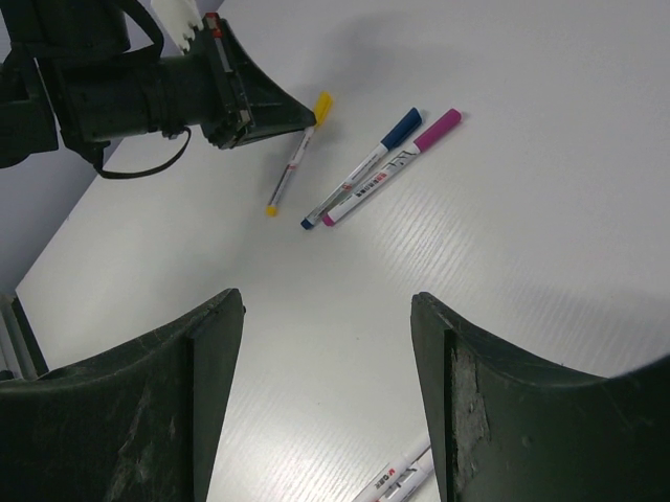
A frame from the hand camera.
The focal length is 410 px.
The distance between the lens and the surface at [43, 290] is 58.3 cm.
Relative to the camera, the surface at [635, 460] sits at a depth of 4.3 cm.
Seen from the camera, the surface at [411, 41] lies at a depth of 40.2 cm.
The depth of the surface at [257, 343] exceeds that of the surface at [545, 306] by 9.9 cm.
The distance of the surface at [356, 159] from the surface at [635, 460] is about 34.6 cm.
Relative to the camera, the surface at [356, 159] sits at a depth of 37.3 cm.
